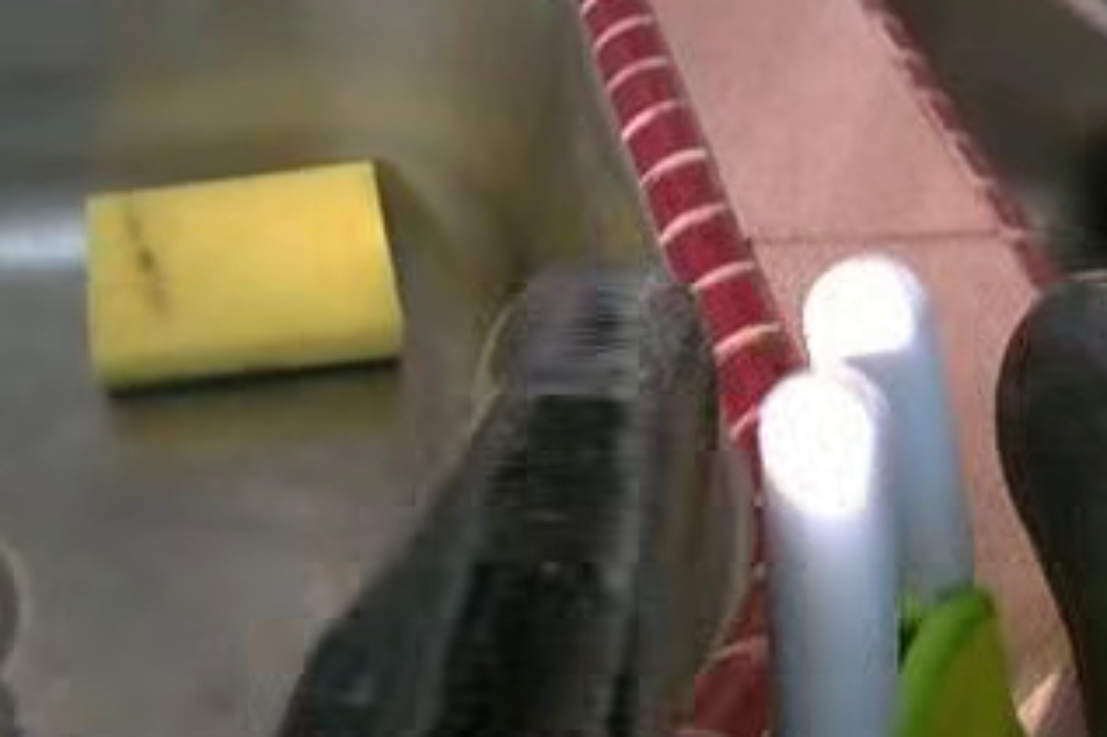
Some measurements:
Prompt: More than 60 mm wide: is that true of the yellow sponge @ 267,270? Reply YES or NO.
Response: YES

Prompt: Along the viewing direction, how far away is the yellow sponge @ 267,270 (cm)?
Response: Roughly 44.6 cm

